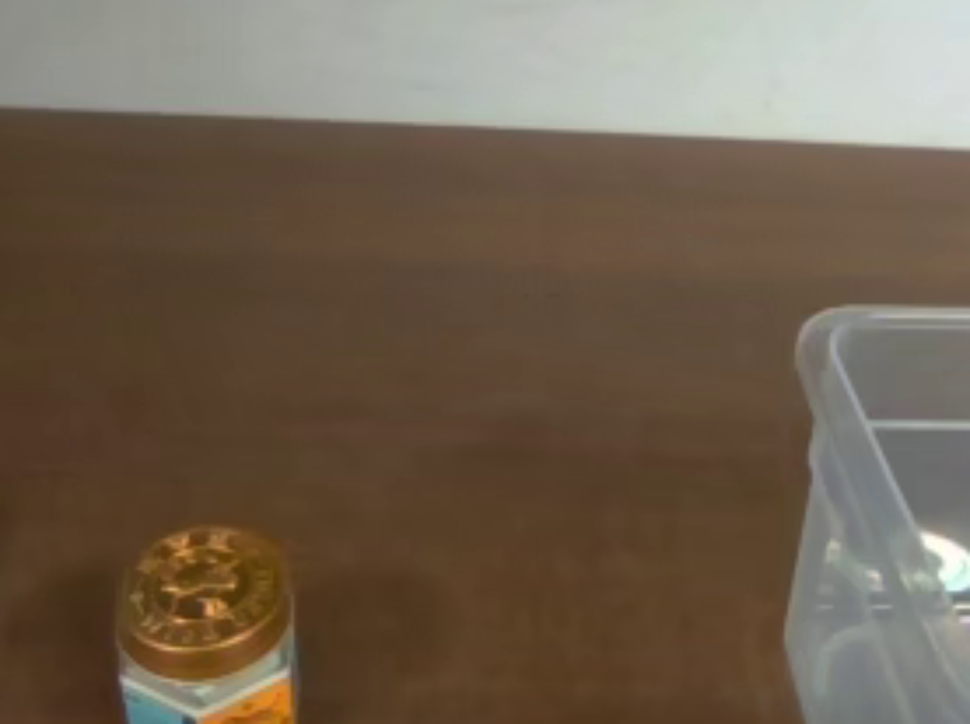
To pick up the gold lid near column 204, row 606, how wide is it across? (in mm) Number only. Answer: 38
